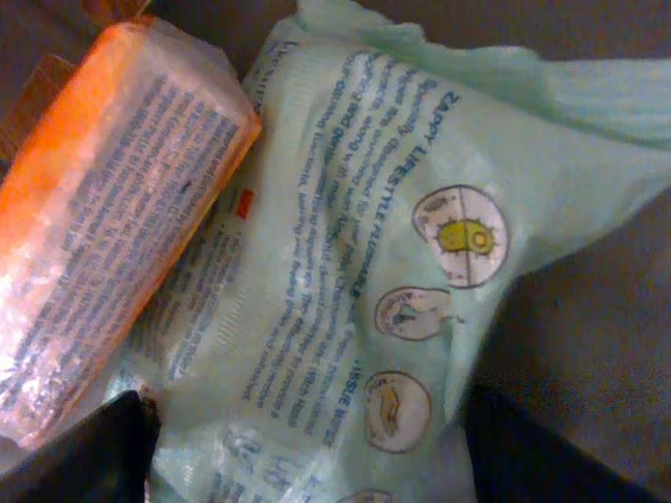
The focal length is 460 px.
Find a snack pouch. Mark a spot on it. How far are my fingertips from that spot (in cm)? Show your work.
Where the fingertips would meet: pixel (304, 414), depth ≈ 9.5 cm
Snack pouch: pixel (136, 146), depth ≈ 7.1 cm
Ahead = object depth − fingertip depth = 7.1 − 9.5 = -2.4 cm
Right of the fingertips ≈ -2.6 cm
Down from the fingertips ≈ -5.1 cm
Distance = √(ahead² + right² + down²) = √((-2.4)² + (-2.6)² + (-5.1)²) = 6.2 cm
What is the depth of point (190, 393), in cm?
7.9
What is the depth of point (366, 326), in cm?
7.2
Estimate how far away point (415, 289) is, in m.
0.072
